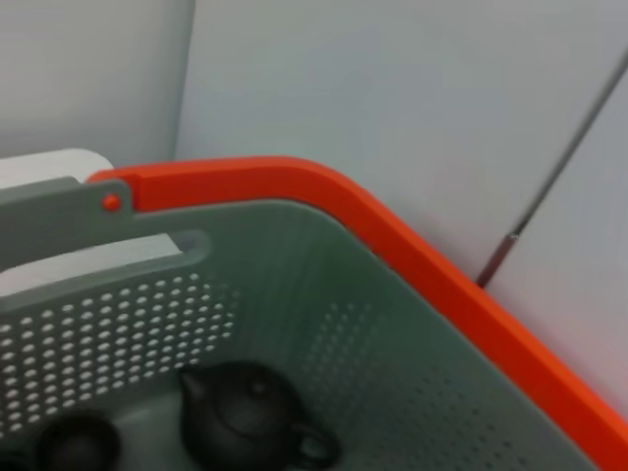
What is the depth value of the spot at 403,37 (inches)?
about 13.6 in

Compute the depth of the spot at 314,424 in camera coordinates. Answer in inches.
about 15.8 in

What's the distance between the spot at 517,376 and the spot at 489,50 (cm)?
about 16.0 cm

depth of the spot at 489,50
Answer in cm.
about 29.7 cm

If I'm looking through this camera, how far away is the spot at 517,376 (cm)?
about 28.5 cm

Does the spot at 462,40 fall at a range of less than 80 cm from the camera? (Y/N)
Y

